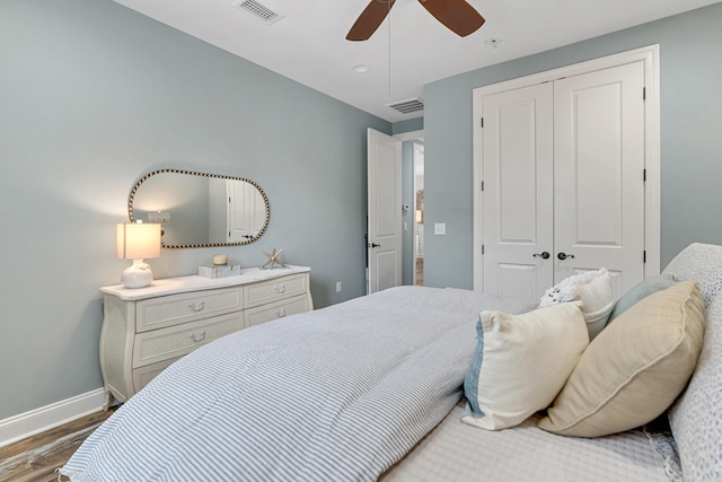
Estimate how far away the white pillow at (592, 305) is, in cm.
110.2
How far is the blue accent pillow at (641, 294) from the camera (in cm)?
108.5
